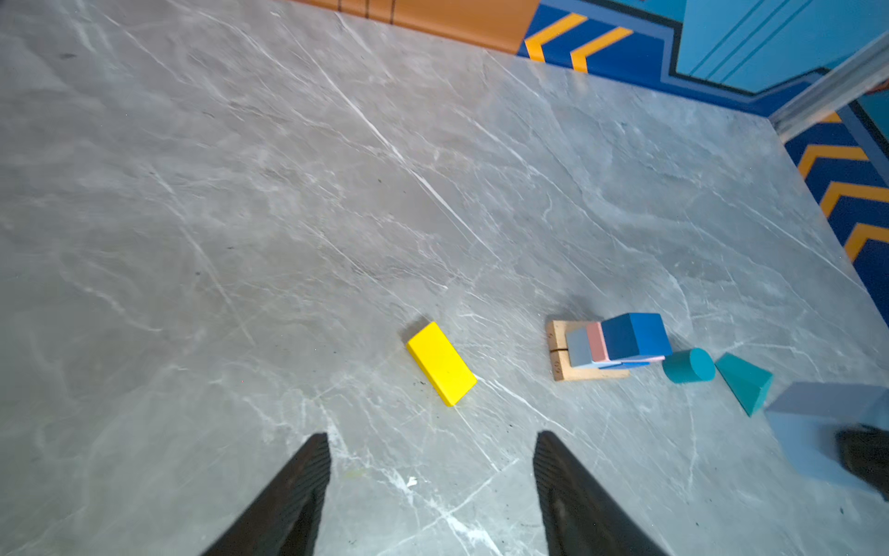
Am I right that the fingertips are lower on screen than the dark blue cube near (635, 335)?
yes

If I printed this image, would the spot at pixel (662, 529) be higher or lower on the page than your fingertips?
lower

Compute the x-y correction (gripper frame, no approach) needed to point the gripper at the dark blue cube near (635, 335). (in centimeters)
14.9 centimeters right; 5.2 centimeters down

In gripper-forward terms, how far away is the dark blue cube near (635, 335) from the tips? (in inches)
4.7 inches

